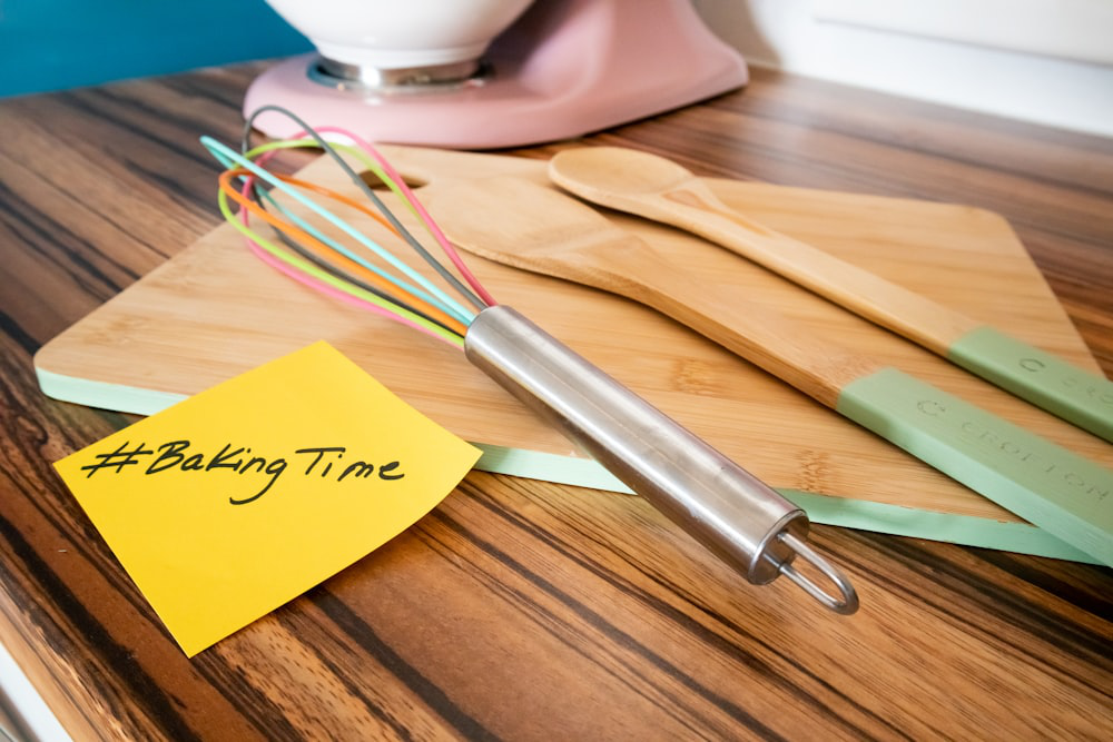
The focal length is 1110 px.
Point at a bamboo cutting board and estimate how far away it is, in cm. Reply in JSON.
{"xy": [628, 342], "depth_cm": 28.3}
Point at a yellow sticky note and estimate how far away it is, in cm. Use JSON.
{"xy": [262, 490], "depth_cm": 23.8}
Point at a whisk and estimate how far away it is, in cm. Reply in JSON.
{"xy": [509, 350], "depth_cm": 24.1}
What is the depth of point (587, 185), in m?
0.345
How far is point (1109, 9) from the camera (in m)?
0.396
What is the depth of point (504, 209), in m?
0.330
